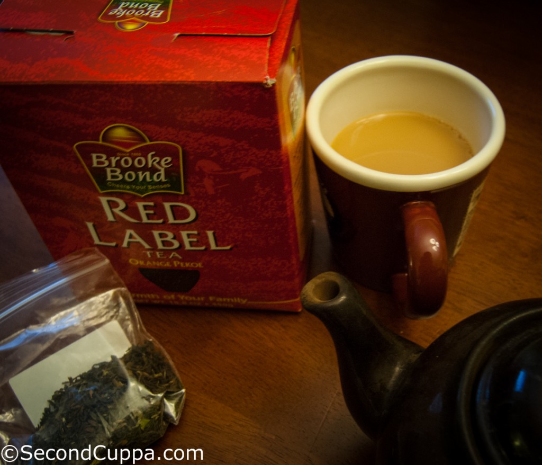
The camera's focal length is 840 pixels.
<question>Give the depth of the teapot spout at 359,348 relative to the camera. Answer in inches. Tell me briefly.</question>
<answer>Estimated at 13 inches.</answer>
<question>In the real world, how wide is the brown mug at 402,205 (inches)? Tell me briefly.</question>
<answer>Approximately 3 inches.</answer>
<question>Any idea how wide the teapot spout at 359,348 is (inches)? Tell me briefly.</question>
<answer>Maybe 1 inch.</answer>
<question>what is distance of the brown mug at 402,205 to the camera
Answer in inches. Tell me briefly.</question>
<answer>It's roughly 14 inches from the lens.</answer>
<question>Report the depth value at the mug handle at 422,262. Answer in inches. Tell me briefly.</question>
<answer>Maybe 13 inches.</answer>
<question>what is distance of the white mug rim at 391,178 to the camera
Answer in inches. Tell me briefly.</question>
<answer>Maybe 14 inches.</answer>
